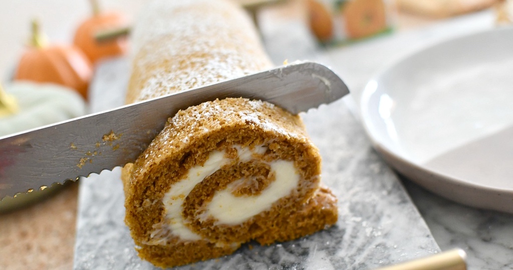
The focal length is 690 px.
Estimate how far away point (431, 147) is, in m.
0.465
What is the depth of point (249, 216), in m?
0.415
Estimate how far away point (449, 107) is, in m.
0.505
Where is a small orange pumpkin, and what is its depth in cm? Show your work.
Pixel: (54, 63)
Edge pixels: (23, 53), (91, 77)
Apparent size = √((91 − 23)² + (77 − 53)²) = 72 px
Actual size ≈ 7.0 cm
Distance from the camera = focal length × actual size / apparent size = 690 × 7.0 / 72 = 67.1 cm
